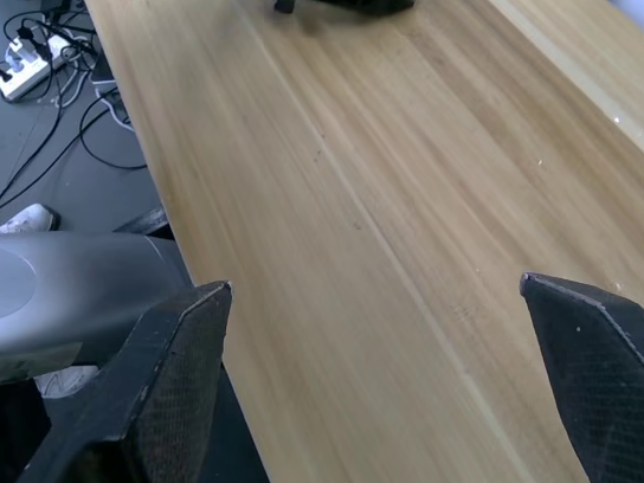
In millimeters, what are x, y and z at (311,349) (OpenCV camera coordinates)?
(-5, 52, 221)

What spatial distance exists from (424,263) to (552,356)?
0.140 meters

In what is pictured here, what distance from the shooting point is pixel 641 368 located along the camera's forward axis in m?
0.062

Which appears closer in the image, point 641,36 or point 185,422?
point 185,422

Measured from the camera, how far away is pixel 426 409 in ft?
0.661

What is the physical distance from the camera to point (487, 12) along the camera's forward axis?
29.0 cm

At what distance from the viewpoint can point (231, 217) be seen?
0.853ft

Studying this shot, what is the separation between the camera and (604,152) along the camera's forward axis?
0.237m

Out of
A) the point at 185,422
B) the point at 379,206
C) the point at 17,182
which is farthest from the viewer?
the point at 17,182

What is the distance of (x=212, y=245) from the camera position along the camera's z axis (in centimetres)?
25.5

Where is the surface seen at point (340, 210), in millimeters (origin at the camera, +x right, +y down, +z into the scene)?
(10, -17, 250)

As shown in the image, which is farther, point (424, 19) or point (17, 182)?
point (17, 182)

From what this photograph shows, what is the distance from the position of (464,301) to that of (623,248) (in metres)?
0.081

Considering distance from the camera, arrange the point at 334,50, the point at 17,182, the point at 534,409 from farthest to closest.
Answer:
the point at 17,182 > the point at 334,50 > the point at 534,409

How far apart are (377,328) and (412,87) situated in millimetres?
148

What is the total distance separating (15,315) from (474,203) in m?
0.270

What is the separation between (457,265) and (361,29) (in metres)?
0.175

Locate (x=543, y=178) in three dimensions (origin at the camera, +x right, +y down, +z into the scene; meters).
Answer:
(0.116, -0.033, 0.237)

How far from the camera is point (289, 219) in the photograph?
0.253 meters

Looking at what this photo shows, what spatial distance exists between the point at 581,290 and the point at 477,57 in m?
0.234

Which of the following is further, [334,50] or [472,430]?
[334,50]

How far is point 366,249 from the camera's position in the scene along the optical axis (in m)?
0.237

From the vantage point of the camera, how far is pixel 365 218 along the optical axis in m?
0.245
